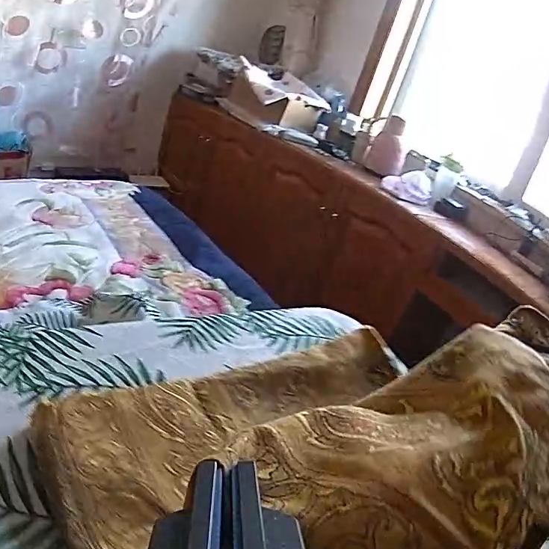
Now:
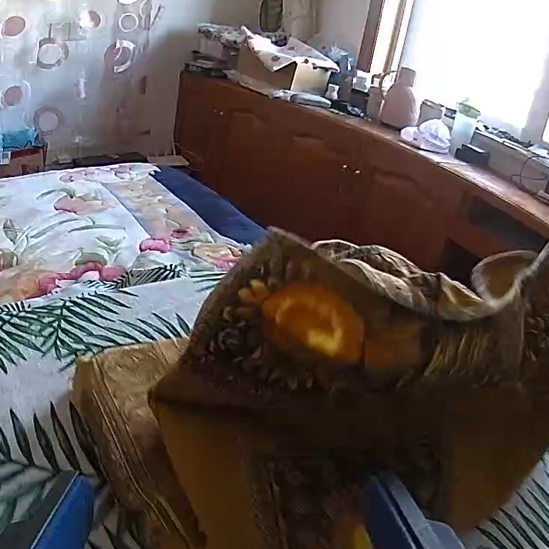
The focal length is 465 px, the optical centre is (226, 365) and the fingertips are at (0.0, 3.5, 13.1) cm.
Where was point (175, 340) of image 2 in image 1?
[133, 388]
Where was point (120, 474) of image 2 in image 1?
[70, 520]
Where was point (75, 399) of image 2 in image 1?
[32, 437]
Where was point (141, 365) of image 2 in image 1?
[98, 413]
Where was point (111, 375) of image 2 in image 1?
[68, 420]
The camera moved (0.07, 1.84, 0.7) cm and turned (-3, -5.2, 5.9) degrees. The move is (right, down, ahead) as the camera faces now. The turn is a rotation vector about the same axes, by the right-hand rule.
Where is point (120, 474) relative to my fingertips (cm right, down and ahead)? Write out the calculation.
In image 1: (70, 520)
Lens distortion: too large to triangulate
Depth ≈ 19.8 cm
Right of the camera ≈ -4.7 cm
Down from the camera ≈ 4.8 cm
From the fingertips = (right, down, depth) - fingertips = (-4.7, 4.8, 19.8) - (0.0, 3.5, 13.1) = (-4.7, 1.3, 6.7) cm
Between the fingers? no
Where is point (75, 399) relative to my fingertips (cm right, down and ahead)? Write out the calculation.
In image 1: (32, 437)
Lens distortion: too large to triangulate
Depth ≈ 23.3 cm
Right of the camera ≈ -7.9 cm
Down from the camera ≈ 1.7 cm
From the fingertips = (right, down, depth) - fingertips = (-7.9, 1.7, 23.3) - (0.0, 3.5, 13.1) = (-7.9, -1.8, 10.2) cm
Between the fingers? no
